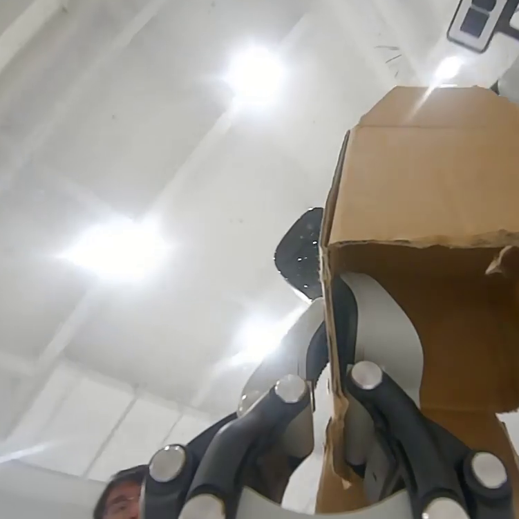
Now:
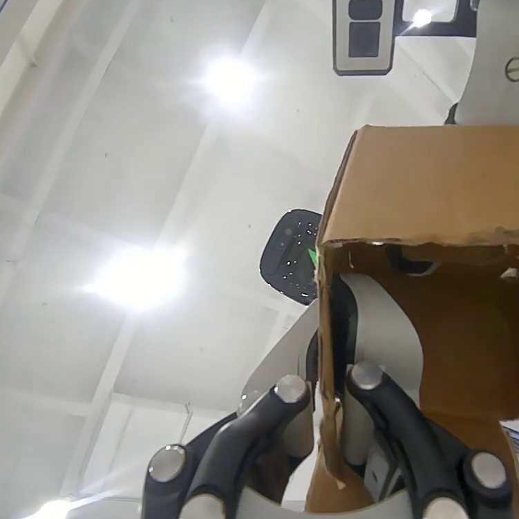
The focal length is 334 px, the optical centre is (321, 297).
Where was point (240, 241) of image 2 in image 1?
[229, 234]
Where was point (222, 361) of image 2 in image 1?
[183, 350]
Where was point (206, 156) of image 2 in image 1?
[215, 143]
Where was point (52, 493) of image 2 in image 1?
out of view
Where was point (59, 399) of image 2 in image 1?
[3, 352]
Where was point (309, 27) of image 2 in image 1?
[342, 48]
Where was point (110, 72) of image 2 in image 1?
[140, 38]
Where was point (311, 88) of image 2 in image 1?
[331, 105]
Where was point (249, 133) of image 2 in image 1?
[262, 132]
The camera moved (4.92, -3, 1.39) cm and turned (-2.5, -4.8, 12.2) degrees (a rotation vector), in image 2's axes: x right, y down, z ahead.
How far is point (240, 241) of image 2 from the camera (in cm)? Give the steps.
In image 1: (229, 234)
Lens distortion: small
With the camera's turn undone = (229, 234) rotated by (2.5, 4.8, -12.2) degrees = (245, 238)
Parallax in x = 245 - 240 = 5 px, too small to triangulate
Depth by eye ≈ 378.7 cm
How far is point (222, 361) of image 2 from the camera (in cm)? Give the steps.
In image 1: (183, 350)
Lens distortion: small
With the camera's turn undone = (183, 350) rotated by (2.5, 4.8, -12.2) degrees = (228, 358)
Parallax in x = 228 - 222 = 6 px, too small to triangulate
Depth by eye ≈ 420.5 cm
